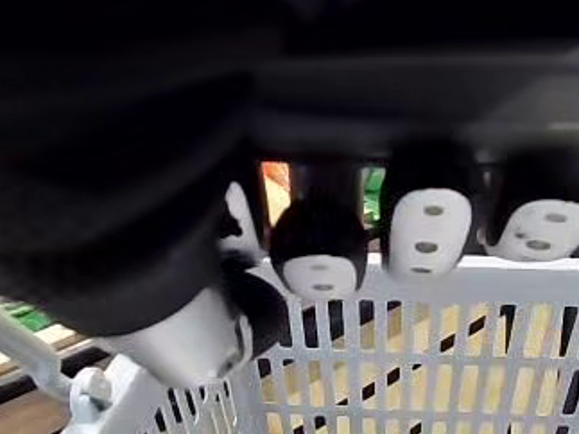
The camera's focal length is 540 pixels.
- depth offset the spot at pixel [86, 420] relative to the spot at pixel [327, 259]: 93 millimetres
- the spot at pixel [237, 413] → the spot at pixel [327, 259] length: 248 millimetres
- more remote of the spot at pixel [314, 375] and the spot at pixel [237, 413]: The spot at pixel [314, 375]
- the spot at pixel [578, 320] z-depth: 272 millimetres
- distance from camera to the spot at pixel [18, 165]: 55 millimetres
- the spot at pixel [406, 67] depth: 67 millimetres
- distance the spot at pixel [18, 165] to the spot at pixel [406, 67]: 43 millimetres
